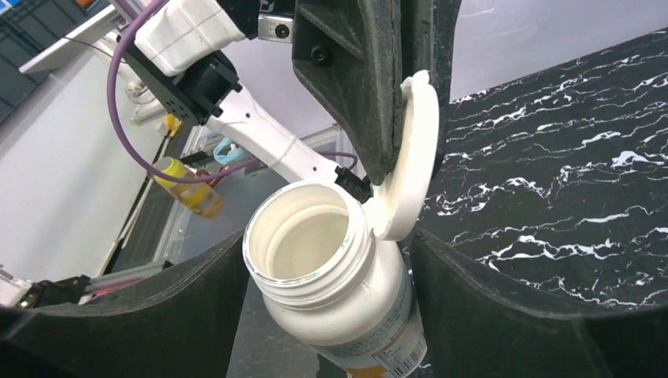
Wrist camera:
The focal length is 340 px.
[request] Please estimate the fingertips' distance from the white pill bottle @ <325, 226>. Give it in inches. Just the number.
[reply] 1.0
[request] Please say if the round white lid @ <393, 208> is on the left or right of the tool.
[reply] right
